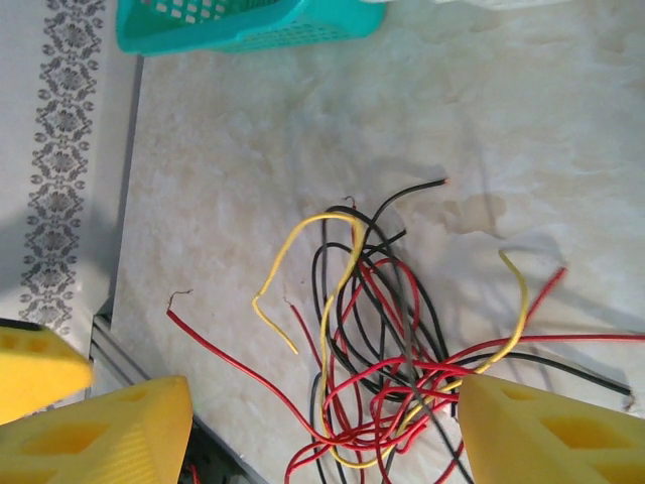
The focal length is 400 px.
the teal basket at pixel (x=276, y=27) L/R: left
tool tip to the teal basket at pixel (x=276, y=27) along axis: 0.182 m
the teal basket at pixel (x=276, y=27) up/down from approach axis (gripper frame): up 0.087 m
